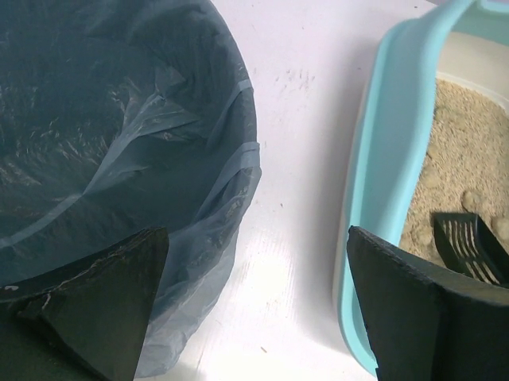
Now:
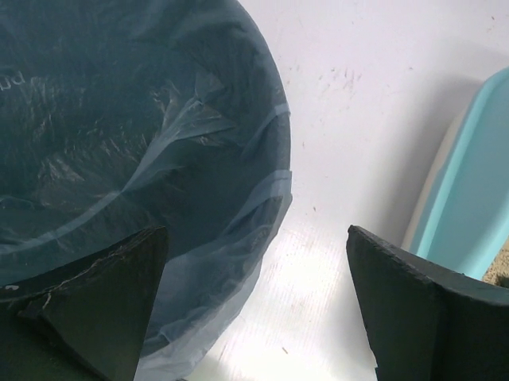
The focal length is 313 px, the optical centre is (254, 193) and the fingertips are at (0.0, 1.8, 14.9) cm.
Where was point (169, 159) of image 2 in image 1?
[131, 159]
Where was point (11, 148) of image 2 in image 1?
out of view
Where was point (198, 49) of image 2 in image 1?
[157, 41]
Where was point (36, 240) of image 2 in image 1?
out of view
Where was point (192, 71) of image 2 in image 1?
[151, 66]
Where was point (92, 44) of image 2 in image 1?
[43, 39]
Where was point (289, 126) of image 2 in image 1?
[253, 101]
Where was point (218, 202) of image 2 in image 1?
[185, 197]
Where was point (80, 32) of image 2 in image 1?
[30, 25]
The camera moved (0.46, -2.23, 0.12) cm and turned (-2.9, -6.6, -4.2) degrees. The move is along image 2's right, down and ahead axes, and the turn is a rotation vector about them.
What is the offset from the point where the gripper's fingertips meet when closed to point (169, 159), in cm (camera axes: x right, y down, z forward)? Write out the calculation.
Match in image 1: (131, 159)
Lens distortion: small
Without the rotation = (131, 159) rotated by (2.9, 6.6, 4.2) degrees = (173, 137)
Disparity in y = 137 − 159 = -22 px
Pixels from centre = 137 − 193 = -56 px
Depth = (focal length × move down − pixels from centre × move ahead) / disparity = (313 × (-2.23) − (-56) × 0.12) / (-22) = (-697.99 − (-6.72)) / (-22) = -691.27 / (-22) = 31.4 cm
Right of the camera = (x − centre x) × depth / focal length = (169 − 254) × 31.4 / 313 = -8.5 cm
Down from the camera = (y − centre y) × depth / focal length = (159 − 193) × 31.4 / 313 = -3.4 cm
From the fingertips = (right, down, depth) − fingertips = (-8.5, -3.4, 31.4) − (0.0, 1.8, 14.9) = (-8.5, -5.2, 16.5) cm
Between the fingers? no
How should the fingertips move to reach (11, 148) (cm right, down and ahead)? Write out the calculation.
Match in image 1: out of view, so can't triangulate
Depth ≈ 24.9 cm
Right of the camera ≈ -19.7 cm
Down from the camera ≈ -3.7 cm
From the fingertips = (right, down, depth) − fingertips = (-19.7, -3.7, 24.9) − (0.0, 1.8, 14.9) = (-19.7, -5.5, 10.0) cm
Between the fingers? no
